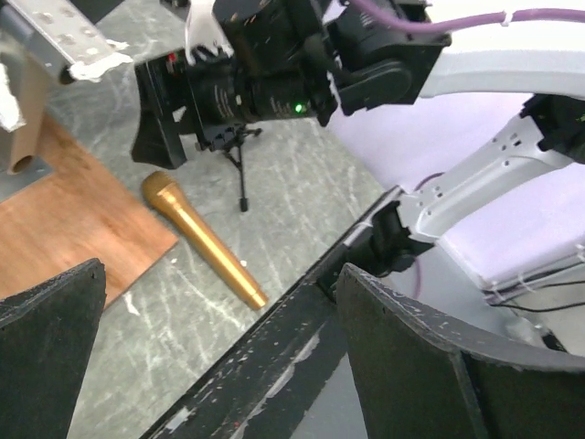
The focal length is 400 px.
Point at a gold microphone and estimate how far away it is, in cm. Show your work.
Location: (164, 194)
Endpoints: (147, 177), (266, 301)
Apparent span = √((266 − 147)² + (301 − 177)²) = 172 px
Physical span ≈ 23.3 cm
Depth = focal length × physical span / apparent span = 400 × 23.3 / 172 = 54.2 cm
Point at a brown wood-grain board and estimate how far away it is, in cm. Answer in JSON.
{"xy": [74, 219], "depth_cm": 48.2}
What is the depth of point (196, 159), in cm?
64.3
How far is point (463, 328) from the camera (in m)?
0.087
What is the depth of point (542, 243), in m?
0.747
